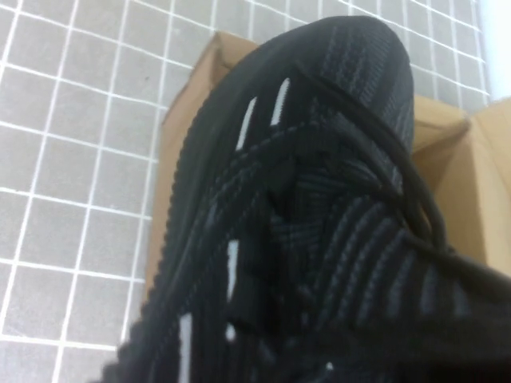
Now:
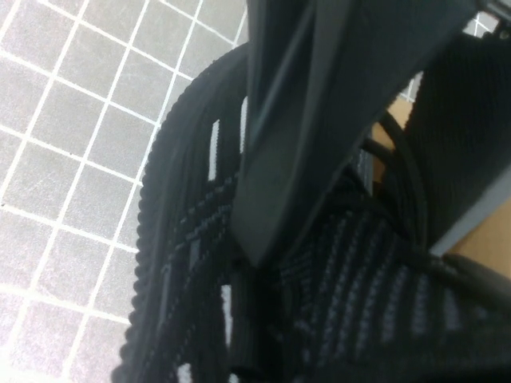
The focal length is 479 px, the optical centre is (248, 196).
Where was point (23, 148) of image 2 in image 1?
out of view
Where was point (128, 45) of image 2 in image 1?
[58, 77]
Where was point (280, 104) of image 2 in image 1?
moved
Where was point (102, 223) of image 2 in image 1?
[61, 252]
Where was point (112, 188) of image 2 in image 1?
[65, 217]
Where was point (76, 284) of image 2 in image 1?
[44, 318]
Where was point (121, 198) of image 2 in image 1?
[77, 224]
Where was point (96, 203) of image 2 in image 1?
[51, 234]
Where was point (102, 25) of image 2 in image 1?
[29, 63]
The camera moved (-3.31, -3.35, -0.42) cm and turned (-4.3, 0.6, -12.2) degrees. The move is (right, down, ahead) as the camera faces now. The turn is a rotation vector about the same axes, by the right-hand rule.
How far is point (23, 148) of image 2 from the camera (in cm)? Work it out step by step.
Same point in image 1: out of view, so can't triangulate
Depth by eye ≈ 32.1 cm
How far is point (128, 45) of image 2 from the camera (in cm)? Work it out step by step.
Same point in image 1: (58, 77)
Lens distortion: small
With the camera's turn undone = (58, 77) rotated by (4.3, -0.6, 12.2) degrees = (82, -2)
Shift in y = -2 - 45 = -47 px
Pixels from centre = -2 - 196 = -198 px
Depth = (focal length × move down - pixels from centre × move ahead) / shift = (479 × (-3.35) - (-198) × (-0.42)) / (-47) = (-1604.65 - 83.16) / (-47) = -1687.81 / (-47) = 35.9 cm
